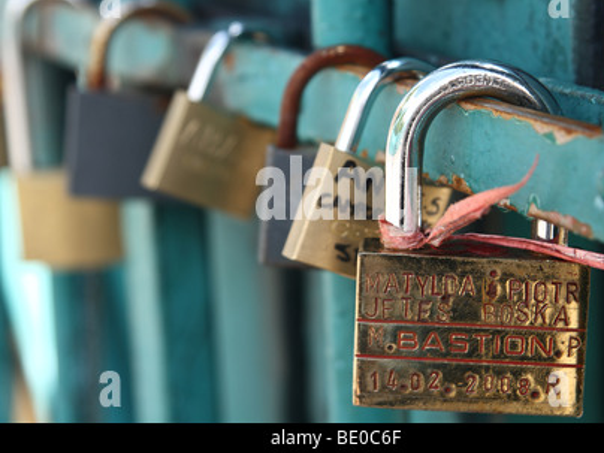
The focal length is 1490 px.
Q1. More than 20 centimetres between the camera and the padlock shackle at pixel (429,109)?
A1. Yes

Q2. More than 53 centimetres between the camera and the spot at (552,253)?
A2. No

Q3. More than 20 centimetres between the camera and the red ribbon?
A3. Yes

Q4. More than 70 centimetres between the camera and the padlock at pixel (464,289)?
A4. No

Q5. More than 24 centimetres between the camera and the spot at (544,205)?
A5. Yes

